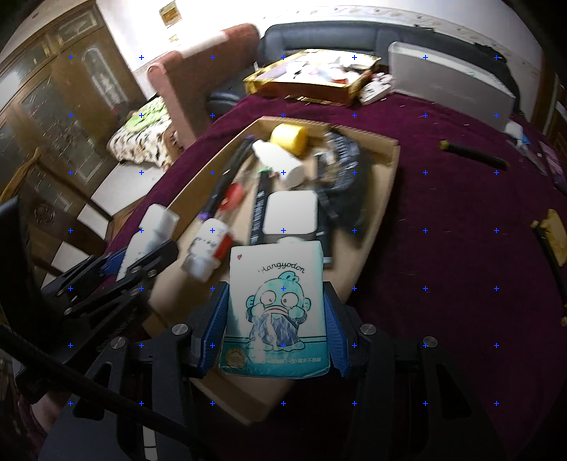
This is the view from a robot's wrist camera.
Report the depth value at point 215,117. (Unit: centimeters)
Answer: 124.1
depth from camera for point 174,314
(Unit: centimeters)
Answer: 19.9
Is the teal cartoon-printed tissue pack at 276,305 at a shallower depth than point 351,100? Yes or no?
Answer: yes
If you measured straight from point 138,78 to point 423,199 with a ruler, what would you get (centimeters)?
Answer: 347.9
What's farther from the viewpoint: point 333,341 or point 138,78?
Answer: point 138,78
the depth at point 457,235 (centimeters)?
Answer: 17.2
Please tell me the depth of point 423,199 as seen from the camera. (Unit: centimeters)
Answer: 20.5
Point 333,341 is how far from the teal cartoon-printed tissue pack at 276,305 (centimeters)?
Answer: 3.5
